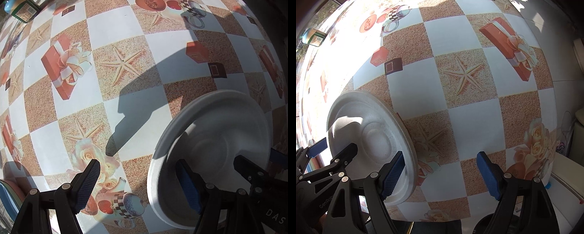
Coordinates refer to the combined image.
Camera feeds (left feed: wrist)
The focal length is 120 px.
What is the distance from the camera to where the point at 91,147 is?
0.563ft

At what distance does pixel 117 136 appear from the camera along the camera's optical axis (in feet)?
0.560

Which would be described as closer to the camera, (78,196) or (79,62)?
(78,196)

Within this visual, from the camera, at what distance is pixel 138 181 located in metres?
0.175

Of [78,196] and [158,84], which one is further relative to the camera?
[158,84]

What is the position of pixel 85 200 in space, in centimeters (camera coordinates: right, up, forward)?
(-4.3, -6.1, 6.9)

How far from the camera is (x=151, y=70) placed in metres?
0.167

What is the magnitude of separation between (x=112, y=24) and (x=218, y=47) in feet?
0.613

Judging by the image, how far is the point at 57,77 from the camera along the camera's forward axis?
0.167 metres

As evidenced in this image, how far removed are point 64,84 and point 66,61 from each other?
43 mm

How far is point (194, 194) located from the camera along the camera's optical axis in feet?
0.228

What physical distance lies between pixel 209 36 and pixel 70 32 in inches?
9.98

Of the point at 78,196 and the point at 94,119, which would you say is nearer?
the point at 78,196

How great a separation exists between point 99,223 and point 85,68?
30.2cm

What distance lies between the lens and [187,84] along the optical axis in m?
0.169

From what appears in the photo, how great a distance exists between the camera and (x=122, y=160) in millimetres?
172

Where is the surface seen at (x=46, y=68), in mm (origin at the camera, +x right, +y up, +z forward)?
(-181, 97, 167)
